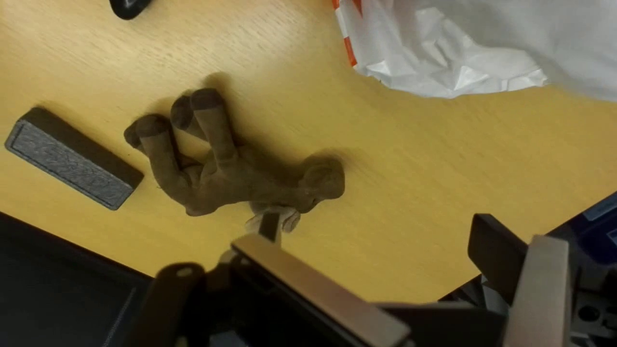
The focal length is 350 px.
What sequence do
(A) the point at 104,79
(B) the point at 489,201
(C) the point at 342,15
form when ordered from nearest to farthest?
(C) the point at 342,15 → (A) the point at 104,79 → (B) the point at 489,201

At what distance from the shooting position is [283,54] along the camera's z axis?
0.333 meters

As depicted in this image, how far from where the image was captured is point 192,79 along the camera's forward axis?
1.148 ft

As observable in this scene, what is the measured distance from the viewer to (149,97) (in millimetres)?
362

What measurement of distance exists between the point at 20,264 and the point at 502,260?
2.345m

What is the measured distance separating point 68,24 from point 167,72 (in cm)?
9.1

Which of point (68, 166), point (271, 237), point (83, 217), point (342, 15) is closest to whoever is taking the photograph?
point (271, 237)

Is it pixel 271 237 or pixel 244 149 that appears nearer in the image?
pixel 271 237

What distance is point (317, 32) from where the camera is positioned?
32.0 centimetres

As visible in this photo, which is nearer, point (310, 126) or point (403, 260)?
point (310, 126)

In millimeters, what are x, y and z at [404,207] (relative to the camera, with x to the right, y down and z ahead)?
(117, 39, 438)

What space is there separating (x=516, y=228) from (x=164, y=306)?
470mm

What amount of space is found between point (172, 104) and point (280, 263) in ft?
1.026

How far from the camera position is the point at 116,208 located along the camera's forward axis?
1.353 feet

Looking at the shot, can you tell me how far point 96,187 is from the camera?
0.395m

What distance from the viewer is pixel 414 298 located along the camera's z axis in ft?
1.775

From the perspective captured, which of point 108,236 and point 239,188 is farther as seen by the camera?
point 108,236

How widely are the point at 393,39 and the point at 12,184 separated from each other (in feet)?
1.545

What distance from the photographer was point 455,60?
10.87 inches

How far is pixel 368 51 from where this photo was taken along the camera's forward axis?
281mm

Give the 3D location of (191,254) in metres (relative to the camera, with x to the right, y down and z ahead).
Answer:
(-0.168, 0.112, 0.501)

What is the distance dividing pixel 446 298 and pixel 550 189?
0.740ft

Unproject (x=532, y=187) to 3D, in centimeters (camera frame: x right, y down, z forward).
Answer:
(25.8, 1.3, 41.1)
